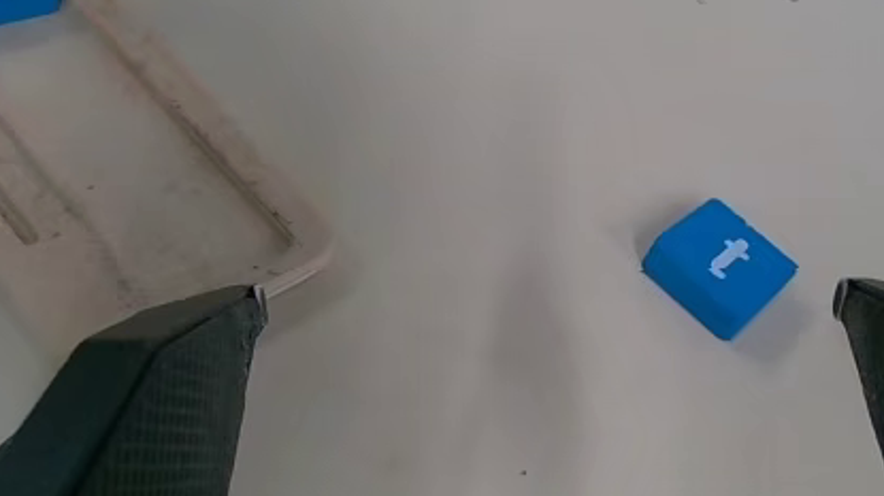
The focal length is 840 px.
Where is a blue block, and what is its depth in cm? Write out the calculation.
Position in the image: (723, 271)
Edges: (673, 227), (762, 306)
Size in pixels = √((762 − 673)² + (306 − 227)²) = 119 px
Actual size ≈ 2.9 cm
Depth = focal length × actual size ÷ size in pixels = 840 × 2.9 ÷ 119 = 20.5 cm
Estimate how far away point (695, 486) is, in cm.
17.3
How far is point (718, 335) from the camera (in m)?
0.20
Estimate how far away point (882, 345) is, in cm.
9.3
